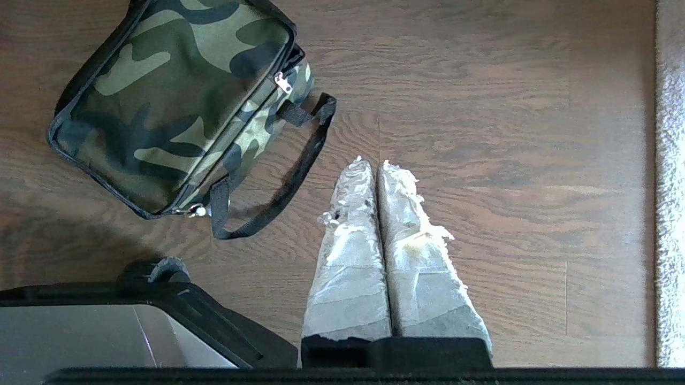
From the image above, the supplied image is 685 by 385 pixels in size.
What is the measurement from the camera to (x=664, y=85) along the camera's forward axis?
1.779 feet

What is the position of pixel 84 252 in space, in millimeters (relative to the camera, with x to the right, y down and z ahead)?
(-450, 101, 595)

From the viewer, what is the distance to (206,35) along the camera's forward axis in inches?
16.11

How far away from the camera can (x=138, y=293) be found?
0.358m

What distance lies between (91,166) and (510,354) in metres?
0.675

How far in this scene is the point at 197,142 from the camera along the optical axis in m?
0.418

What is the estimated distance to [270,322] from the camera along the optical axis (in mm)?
583

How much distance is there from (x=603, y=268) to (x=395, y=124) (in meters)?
0.414

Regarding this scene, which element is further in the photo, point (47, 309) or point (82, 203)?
point (82, 203)

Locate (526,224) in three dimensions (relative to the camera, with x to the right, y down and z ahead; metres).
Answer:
(0.298, 0.050, 0.563)

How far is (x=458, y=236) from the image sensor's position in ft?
1.862

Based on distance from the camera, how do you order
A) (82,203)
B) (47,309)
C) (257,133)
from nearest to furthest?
1. (47,309)
2. (257,133)
3. (82,203)

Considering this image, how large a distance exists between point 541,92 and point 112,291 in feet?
2.149

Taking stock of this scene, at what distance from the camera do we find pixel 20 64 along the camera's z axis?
0.597 meters

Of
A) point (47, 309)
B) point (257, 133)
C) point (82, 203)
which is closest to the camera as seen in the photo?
point (47, 309)

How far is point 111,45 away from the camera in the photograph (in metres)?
0.417

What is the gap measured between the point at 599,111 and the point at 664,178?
149 millimetres

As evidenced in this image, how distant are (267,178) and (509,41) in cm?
45.3

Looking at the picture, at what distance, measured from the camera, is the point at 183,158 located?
16.47 inches

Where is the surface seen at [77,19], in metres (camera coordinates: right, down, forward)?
(-0.457, -0.300, 0.590)

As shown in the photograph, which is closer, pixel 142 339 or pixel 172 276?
pixel 142 339

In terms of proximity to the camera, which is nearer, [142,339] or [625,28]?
[142,339]

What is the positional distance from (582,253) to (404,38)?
45.6cm
